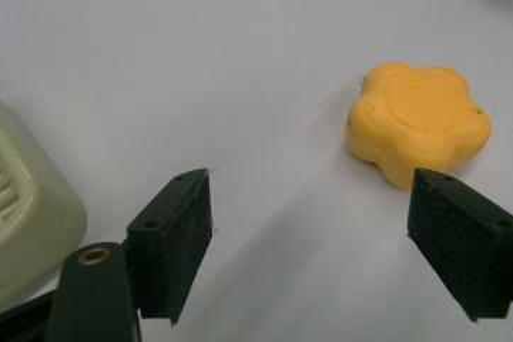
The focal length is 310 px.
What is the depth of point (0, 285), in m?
0.123
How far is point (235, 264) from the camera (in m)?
0.140
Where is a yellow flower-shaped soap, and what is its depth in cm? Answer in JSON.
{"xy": [419, 120], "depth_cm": 13.7}
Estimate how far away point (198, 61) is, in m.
0.203
